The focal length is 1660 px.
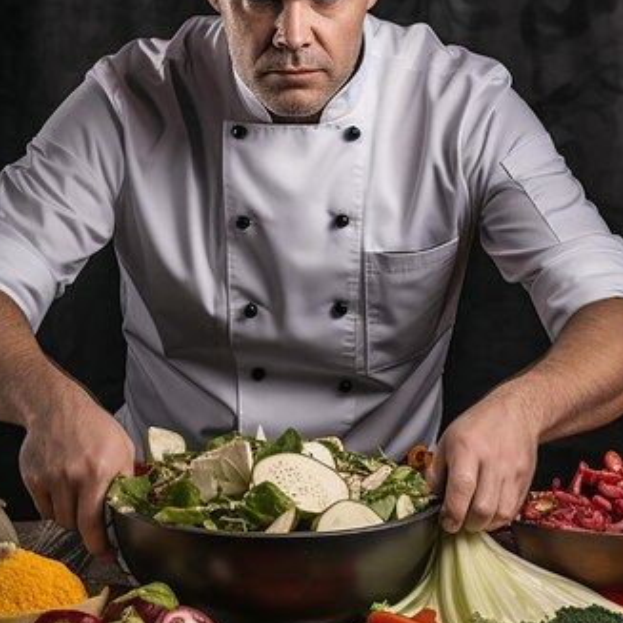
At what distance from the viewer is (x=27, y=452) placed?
211 cm

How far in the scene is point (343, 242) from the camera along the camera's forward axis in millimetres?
2906

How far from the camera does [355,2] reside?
2.58 meters

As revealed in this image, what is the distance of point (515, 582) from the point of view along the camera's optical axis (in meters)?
1.98

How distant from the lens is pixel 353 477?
2.04m

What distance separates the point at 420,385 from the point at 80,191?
71cm

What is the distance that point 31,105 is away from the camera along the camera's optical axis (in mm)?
3761

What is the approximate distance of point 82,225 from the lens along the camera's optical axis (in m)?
2.83

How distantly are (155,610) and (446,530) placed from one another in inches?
15.0

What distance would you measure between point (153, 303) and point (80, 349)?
2.93 ft

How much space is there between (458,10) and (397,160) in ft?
2.95

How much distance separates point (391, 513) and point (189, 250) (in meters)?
1.09

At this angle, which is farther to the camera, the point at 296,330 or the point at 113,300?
the point at 113,300

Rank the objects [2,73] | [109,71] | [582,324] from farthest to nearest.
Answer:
1. [2,73]
2. [109,71]
3. [582,324]

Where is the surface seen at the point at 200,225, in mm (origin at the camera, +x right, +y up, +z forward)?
(-195, 152, 2933)

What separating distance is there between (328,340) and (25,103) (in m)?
1.20

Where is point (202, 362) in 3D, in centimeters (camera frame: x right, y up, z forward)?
(-20, -9, 299)

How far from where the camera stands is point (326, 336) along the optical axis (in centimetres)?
292

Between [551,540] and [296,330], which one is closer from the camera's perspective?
[551,540]

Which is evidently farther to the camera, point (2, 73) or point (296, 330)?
point (2, 73)

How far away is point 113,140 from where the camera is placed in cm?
293

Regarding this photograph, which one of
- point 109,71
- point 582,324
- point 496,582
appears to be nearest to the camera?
point 496,582

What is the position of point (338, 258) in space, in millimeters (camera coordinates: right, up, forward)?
(47, 93, 2910)
